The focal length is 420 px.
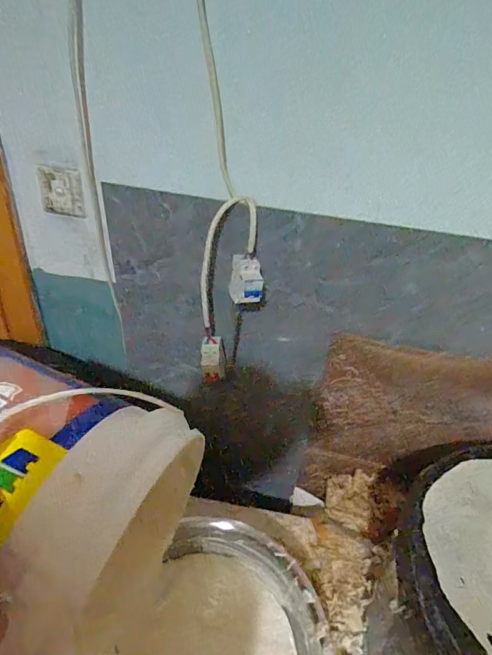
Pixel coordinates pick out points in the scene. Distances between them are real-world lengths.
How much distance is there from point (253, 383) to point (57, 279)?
504 mm

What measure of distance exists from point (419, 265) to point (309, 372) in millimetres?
311

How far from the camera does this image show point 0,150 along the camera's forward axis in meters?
0.741

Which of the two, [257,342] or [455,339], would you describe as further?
[257,342]

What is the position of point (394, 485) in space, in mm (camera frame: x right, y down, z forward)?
(337, 358, 940)

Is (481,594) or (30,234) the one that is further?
(30,234)

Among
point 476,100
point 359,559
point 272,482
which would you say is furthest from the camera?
point 272,482

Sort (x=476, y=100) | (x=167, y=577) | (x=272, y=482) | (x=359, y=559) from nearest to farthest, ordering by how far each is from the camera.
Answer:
1. (x=476, y=100)
2. (x=167, y=577)
3. (x=359, y=559)
4. (x=272, y=482)

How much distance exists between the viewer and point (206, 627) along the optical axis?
2.269 feet

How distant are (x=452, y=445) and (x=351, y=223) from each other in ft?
1.807

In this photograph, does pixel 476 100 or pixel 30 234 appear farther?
pixel 30 234

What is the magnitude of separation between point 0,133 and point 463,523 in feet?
3.108

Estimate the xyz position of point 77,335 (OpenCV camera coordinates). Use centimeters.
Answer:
(-41.6, 2.1, 103.6)

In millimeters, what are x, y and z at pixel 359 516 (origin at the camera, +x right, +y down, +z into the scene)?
(254, 422, 926)

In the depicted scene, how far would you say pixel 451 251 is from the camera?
67.2 centimetres

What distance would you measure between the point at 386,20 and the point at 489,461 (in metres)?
0.631

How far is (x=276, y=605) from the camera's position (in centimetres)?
72.9

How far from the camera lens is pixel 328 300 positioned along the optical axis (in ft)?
2.528

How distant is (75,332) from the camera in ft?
3.396

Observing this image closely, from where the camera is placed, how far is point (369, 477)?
0.970 m

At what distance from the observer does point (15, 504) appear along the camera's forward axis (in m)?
0.391

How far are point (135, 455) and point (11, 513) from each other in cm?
12.0
